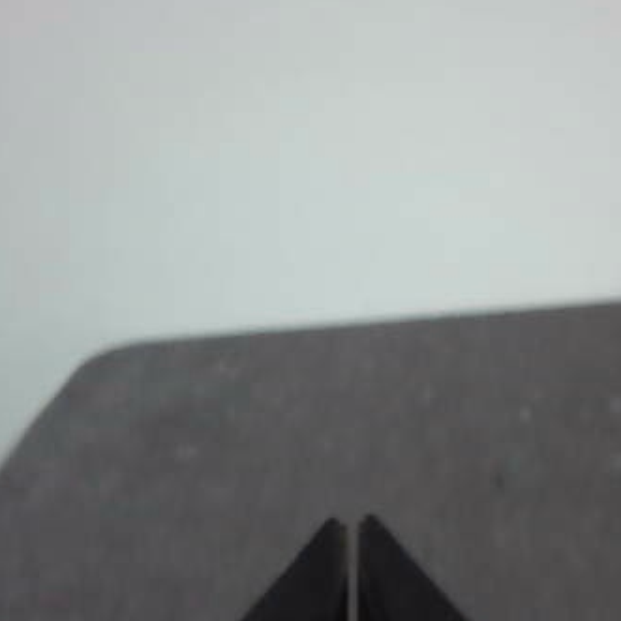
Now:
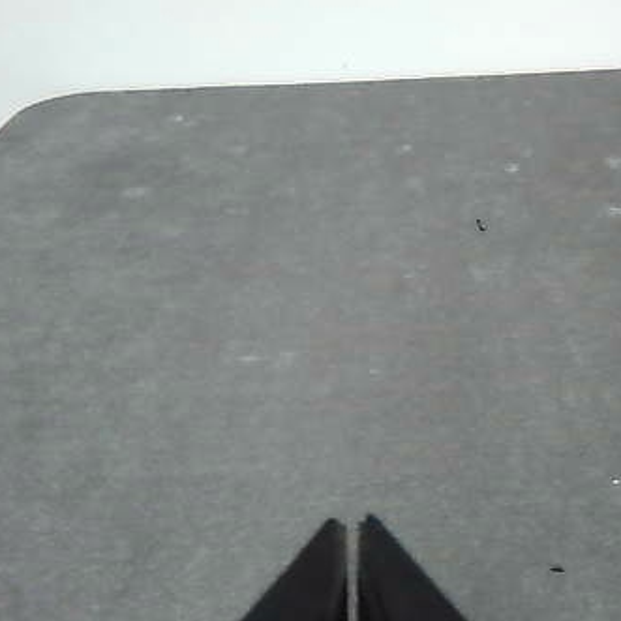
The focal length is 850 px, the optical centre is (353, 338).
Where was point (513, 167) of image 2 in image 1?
[525, 415]
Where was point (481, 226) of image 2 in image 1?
[498, 482]
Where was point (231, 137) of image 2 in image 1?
[270, 388]
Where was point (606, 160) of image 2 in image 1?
[610, 404]
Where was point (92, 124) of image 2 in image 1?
[146, 378]
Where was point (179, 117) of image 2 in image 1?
[223, 367]
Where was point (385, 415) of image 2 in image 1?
out of view
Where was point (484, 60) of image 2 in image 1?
[494, 300]
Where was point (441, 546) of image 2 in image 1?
out of view
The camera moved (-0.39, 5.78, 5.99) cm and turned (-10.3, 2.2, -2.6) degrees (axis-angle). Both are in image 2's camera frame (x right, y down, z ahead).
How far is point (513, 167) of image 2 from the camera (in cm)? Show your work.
In image 1: (525, 415)
Lens distortion: small
With the camera's turn undone = (525, 415) rotated by (10.3, -2.2, 2.6) degrees = (491, 269)
Shift in y = 269 − 167 = 102 px
Pixels from centre = 269 − 338 = -69 px
Depth = (focal length × move down − pixels from centre × move ahead) ÷ shift = (850 × 5.78 − (-69) × 5.99) ÷ 102 = (4913 − (-413.31)) ÷ 102 = 5326.31 ÷ 102 = 52.2 cm
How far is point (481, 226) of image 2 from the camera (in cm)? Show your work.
In image 1: (498, 482)
Lens distortion: small
With the camera's turn undone = (498, 482) rotated by (10.3, -2.2, 2.6) degrees = (460, 333)
Shift in y = 333 − 226 = 107 px
Pixels from centre = 333 − 338 = -5 px
Depth = (focal length × move down − pixels from centre × move ahead) ÷ shift = (850 × 5.78 − (-5) × 5.99) ÷ 107 = (4913 − (-29.95)) ÷ 107 = 4942.95 ÷ 107 = 46.2 cm
